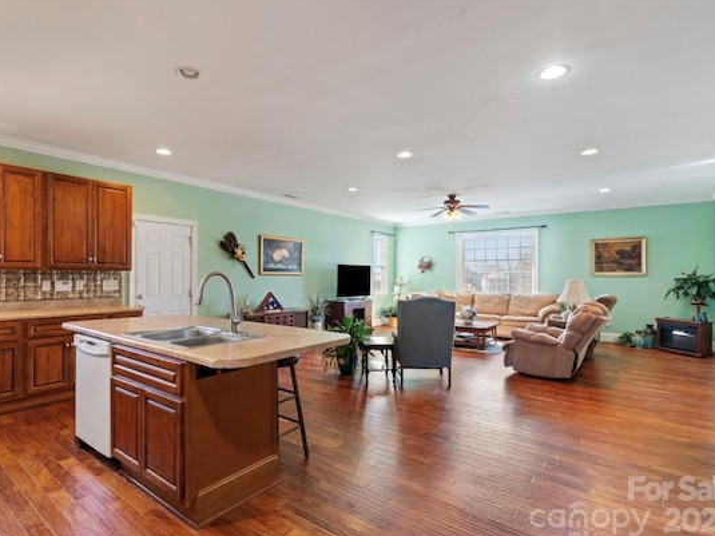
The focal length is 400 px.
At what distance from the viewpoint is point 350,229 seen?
8.51m

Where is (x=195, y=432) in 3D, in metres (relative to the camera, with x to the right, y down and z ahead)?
(-0.82, 0.83, 1.97)

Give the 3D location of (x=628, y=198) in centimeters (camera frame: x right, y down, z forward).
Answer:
(450, -115, 687)

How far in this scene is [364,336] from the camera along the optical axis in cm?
467

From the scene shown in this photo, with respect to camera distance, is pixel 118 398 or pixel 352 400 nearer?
pixel 118 398

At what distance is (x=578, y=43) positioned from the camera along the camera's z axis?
226 centimetres

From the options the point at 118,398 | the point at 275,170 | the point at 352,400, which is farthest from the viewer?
the point at 275,170

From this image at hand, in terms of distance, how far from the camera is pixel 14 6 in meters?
1.88

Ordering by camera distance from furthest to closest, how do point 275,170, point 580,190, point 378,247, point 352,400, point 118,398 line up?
point 378,247 > point 580,190 > point 275,170 > point 352,400 > point 118,398

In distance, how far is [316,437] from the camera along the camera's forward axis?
10.00 feet

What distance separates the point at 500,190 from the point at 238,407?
524 centimetres

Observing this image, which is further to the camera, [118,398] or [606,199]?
[606,199]

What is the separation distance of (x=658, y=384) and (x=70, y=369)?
633 centimetres

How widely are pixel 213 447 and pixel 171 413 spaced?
28cm

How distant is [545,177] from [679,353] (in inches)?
148

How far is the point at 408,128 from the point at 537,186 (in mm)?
3202

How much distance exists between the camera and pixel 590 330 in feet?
15.8

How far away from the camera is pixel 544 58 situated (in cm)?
242

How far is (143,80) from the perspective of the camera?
8.61 ft

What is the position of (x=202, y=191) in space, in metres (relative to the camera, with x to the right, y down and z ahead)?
(-2.18, -1.06, 5.46)

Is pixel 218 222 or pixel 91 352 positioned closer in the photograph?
pixel 91 352

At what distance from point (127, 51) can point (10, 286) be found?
2946 millimetres

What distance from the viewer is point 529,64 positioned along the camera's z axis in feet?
8.17
